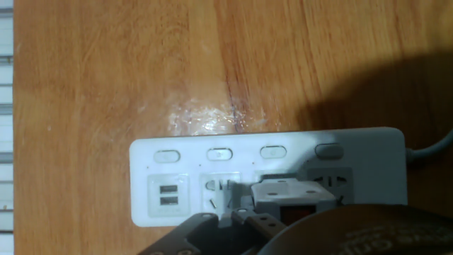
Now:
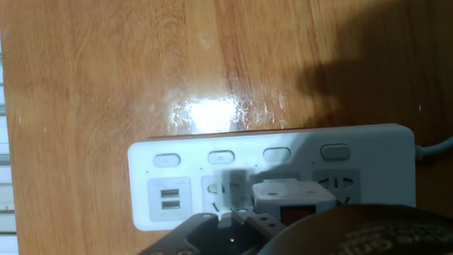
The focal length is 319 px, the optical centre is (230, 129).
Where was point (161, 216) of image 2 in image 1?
[159, 212]
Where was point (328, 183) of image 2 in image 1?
[322, 182]
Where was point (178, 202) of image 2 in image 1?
[176, 198]
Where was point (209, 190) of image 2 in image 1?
[207, 187]
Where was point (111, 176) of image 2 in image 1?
[111, 174]
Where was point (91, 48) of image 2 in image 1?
[99, 52]
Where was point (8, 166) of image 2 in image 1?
[10, 164]
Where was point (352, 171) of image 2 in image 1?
[345, 169]
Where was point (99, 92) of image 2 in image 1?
[104, 93]
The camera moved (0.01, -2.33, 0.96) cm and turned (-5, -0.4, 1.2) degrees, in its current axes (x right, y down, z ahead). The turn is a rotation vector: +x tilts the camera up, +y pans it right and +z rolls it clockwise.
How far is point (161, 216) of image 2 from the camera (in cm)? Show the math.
Match in image 1: (159, 212)
Lens distortion: small
Without the rotation = (159, 212) rotated by (5, 0.4, -1.2) degrees = (164, 184)
Parallax in y = 184 − 216 = -32 px
Pixels from centre = 184 − 129 = 55 px
Depth = (focal length × move down − pixels from centre × move ahead) ÷ parallax = (319 × (-2.33) − 55 × 0.96) ÷ (-32) = (-743.27 − 52.8) ÷ (-32) = -796.07 ÷ (-32) = 24.9 cm
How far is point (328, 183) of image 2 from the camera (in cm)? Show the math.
Match in image 1: (322, 182)
Lens distortion: small
Without the rotation = (322, 182) rotated by (5, 0.4, -1.2) degrees = (324, 152)
Parallax in y = 152 − 183 = -31 px
Pixels from centre = 152 − 129 = 23 px
Depth = (focal length × move down − pixels from centre × move ahead) ÷ parallax = (319 × (-2.33) − 23 × 0.96) ÷ (-31) = (-743.27 − 22.08) ÷ (-31) = -765.35 ÷ (-31) = 24.7 cm
